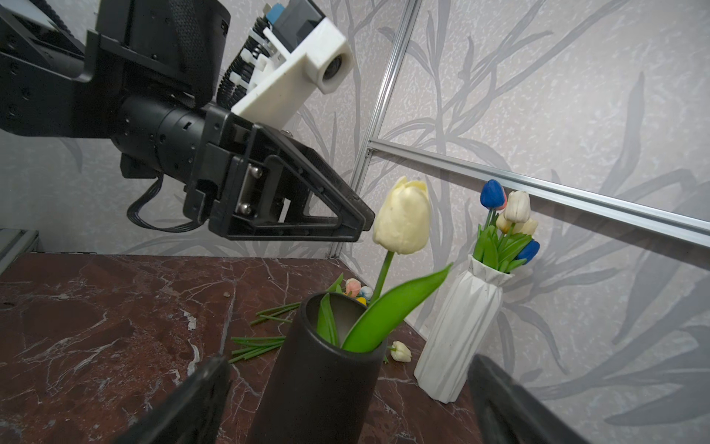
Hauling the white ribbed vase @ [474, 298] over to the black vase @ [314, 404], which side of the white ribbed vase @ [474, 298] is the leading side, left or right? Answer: left
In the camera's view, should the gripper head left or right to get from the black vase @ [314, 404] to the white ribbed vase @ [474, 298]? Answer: right
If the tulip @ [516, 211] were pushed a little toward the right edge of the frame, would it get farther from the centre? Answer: yes
